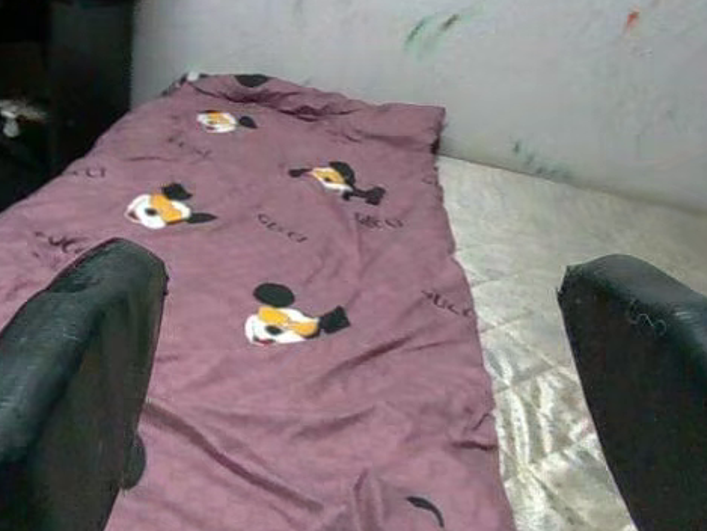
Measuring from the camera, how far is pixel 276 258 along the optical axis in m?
0.875

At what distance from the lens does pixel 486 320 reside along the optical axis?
0.881 m

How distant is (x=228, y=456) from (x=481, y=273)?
22.54 inches

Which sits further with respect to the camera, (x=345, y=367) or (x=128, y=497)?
(x=345, y=367)

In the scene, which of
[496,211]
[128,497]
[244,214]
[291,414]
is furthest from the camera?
[496,211]

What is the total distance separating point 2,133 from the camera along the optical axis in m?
1.205

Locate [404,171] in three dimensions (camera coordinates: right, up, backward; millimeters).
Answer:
(103, 191, -1262)

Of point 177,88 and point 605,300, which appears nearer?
point 605,300

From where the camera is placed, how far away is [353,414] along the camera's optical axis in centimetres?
62.3

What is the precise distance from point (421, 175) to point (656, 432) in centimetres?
120.2

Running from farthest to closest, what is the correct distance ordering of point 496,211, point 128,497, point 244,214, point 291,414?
point 496,211 → point 244,214 → point 291,414 → point 128,497

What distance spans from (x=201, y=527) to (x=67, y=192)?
61.8cm

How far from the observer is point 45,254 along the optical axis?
2.535 ft

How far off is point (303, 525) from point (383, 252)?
1.655 ft

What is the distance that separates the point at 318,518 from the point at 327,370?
0.192 metres

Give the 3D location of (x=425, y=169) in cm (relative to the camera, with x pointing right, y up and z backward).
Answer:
(14.8, 19.8, -128.8)

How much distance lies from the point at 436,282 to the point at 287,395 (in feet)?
1.100

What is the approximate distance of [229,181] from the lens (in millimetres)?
1060

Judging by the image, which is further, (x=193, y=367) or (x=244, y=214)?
(x=244, y=214)

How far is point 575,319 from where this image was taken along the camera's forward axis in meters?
0.103

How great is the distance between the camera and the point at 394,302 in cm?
82.7

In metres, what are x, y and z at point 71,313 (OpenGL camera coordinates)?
(-0.032, -0.005, -0.069)

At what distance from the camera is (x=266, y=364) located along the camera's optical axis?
66.8 centimetres
